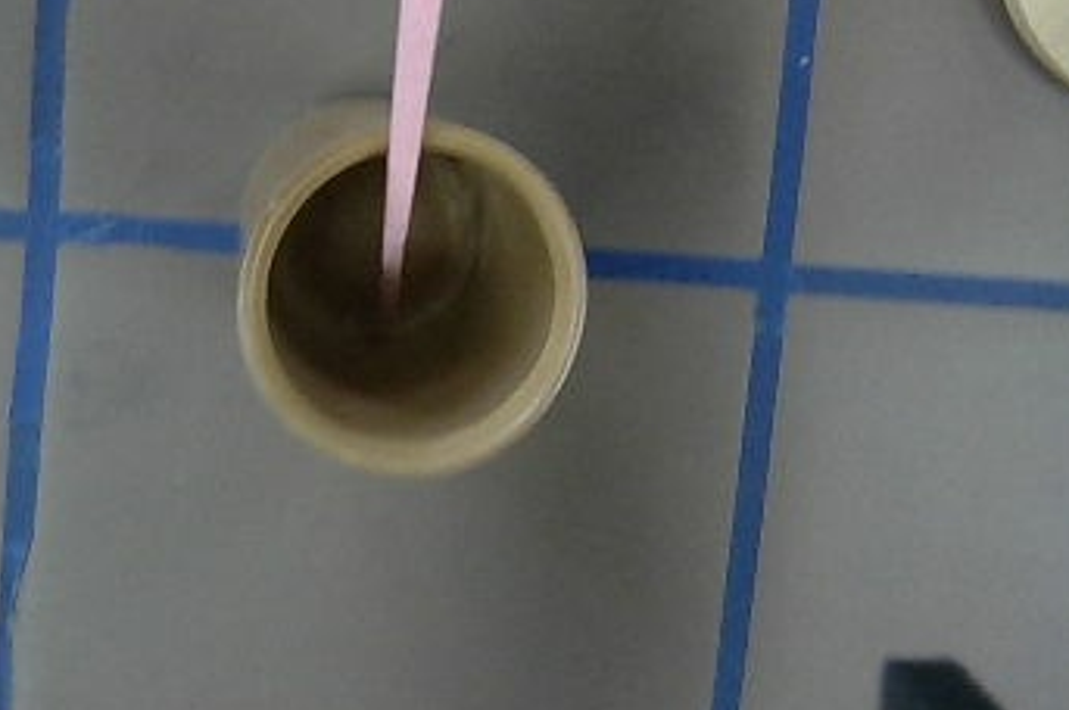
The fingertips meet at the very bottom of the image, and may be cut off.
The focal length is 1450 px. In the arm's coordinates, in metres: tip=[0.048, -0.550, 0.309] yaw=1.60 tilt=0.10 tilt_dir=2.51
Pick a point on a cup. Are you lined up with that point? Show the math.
Cup: pixel (422, 390)
Going straight down, the gripper lands at: (320, 365)
Offset right in the picture ≈ 0.027 m
Offset up in the picture ≈ -0.009 m
Picture right, in the arm's axes = (cos(yaw), sin(yaw)) = (cos(1.60), sin(1.60)) = (-0.029, 1.000)
Picture up, in the arm's axes = (-sin(yaw), cos(yaw)) = (-1.000, -0.029)
Move = offset right × picture right + offset up × picture up = 0.027 × (-0.029, 1.000) + (-0.009) × (-1.000, -0.029) = (0.008, 0.027) m
Target = tip + move = (0.048, -0.550) + (0.008, 0.027) = (0.056, -0.523) m
Length of the move = √(0.008² + 0.027²) = 0.028 m
Lined up (within 0.02 m)? 0.028 ≥ 0.02, so no
